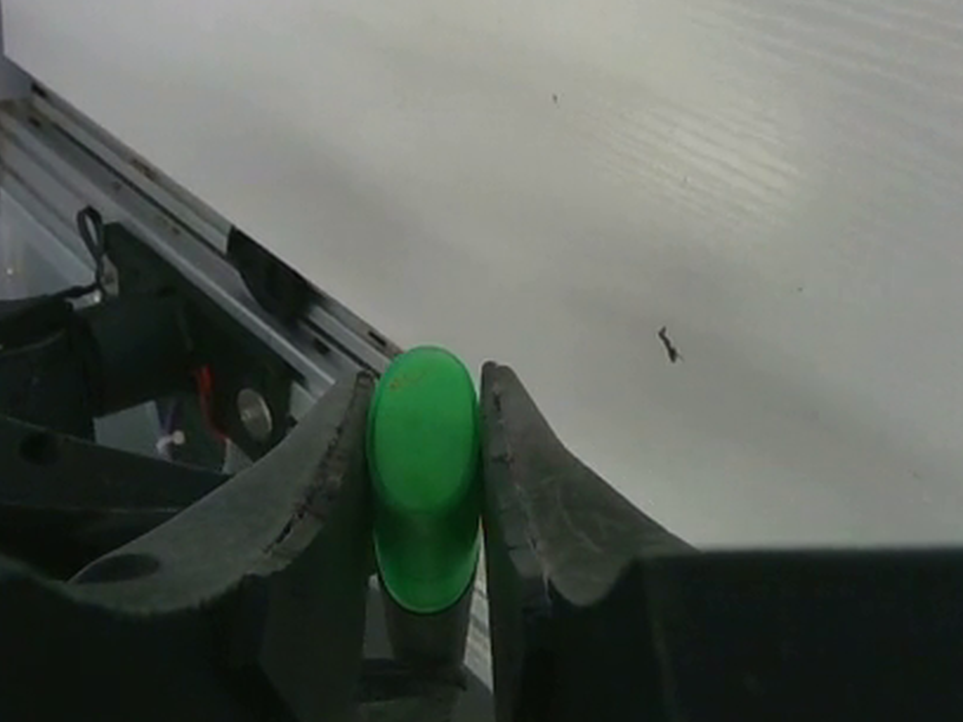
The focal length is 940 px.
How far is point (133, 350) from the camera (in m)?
0.504
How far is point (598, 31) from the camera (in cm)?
30.1
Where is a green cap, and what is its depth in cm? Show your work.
Pixel: (426, 418)
Edge pixels: (423, 348), (423, 612)
Span in the image = 612 - 348 = 264 px
True span ~ 3.8 cm
Distance from the camera = focal length * true span / span in the image = 940 * 3.8 / 264 = 13.5 cm
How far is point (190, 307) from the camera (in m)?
0.536
